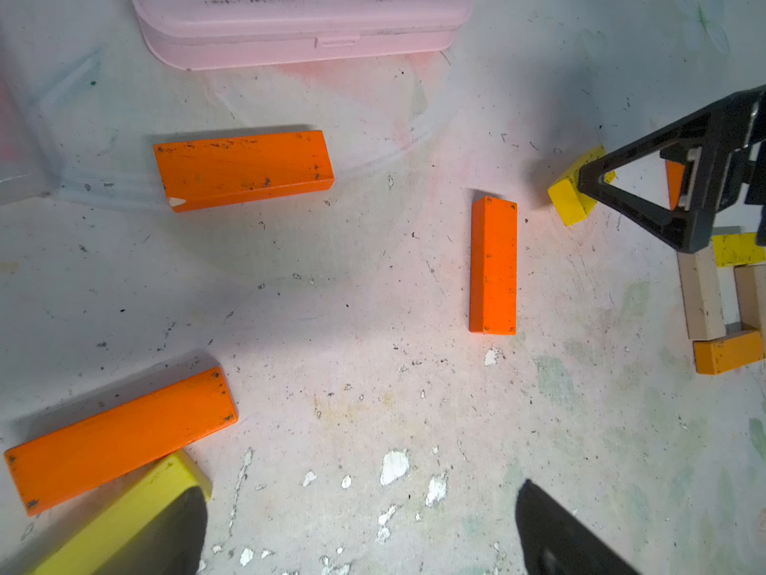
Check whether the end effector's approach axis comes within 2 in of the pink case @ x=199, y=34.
no

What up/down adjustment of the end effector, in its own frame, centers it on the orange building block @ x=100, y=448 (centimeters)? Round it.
The up/down offset of the orange building block @ x=100, y=448 from the tool axis, in the gripper's own frame, is 3 cm down.

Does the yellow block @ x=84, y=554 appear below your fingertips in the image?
Yes.

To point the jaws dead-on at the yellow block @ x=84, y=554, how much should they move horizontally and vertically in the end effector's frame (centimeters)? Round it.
In the tool frame, pointing the fingers straight at the yellow block @ x=84, y=554 calls for a shift of 12 cm left and 7 cm down.

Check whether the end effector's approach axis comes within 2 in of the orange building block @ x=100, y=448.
no

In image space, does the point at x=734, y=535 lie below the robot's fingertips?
Yes.

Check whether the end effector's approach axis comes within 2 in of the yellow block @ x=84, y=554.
no

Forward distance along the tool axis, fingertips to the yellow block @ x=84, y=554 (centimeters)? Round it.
Depth-wise, along the approach, the yellow block @ x=84, y=554 lies in front of the fingers by 2 cm.

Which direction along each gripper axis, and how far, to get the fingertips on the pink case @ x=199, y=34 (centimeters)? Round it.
In the end effector's frame, the offset from the fingertips to the pink case @ x=199, y=34 is 8 cm left, 13 cm up and 13 cm forward.

